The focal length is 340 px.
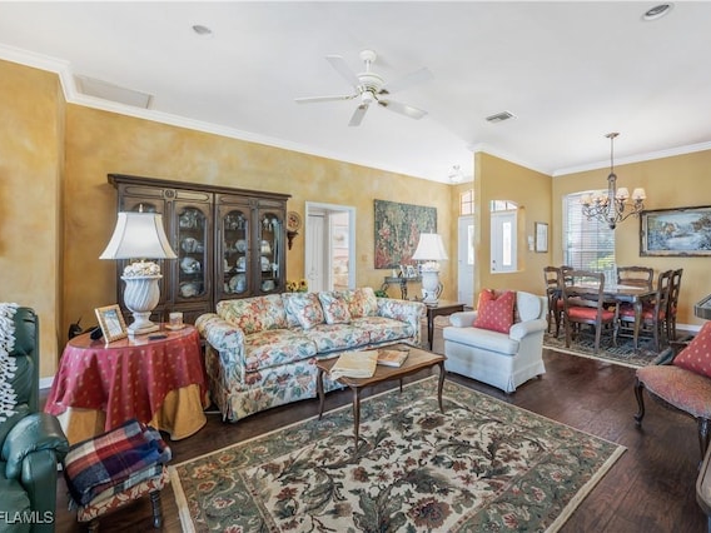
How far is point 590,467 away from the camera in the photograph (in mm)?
1993

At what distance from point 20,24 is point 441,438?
438 centimetres

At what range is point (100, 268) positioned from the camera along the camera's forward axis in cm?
390

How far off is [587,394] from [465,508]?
2.08 metres

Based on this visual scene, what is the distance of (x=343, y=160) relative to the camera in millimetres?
5886

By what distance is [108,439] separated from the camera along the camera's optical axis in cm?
174

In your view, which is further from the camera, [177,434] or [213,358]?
[213,358]

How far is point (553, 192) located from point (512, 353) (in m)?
5.15

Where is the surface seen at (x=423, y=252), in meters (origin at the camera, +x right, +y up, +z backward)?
(0.88, 0.18, -4.28)

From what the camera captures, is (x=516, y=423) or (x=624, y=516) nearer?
(x=624, y=516)

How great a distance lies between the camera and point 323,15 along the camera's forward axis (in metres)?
2.43

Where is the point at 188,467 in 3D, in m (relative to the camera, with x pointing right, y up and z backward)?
(-1.01, -1.22, -2.10)

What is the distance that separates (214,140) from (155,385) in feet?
11.3

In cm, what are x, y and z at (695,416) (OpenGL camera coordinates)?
(194, -85, -186)

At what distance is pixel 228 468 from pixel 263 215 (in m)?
3.18

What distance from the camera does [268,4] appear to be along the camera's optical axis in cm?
233

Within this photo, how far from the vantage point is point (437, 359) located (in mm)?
2598

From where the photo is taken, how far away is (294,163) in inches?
209

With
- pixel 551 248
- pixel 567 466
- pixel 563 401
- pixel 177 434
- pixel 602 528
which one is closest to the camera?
pixel 602 528

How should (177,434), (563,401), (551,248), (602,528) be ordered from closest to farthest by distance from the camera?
(602,528)
(177,434)
(563,401)
(551,248)

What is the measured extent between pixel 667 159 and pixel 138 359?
7.70 metres

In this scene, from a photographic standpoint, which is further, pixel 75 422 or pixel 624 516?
pixel 75 422

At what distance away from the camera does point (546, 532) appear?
1.53m
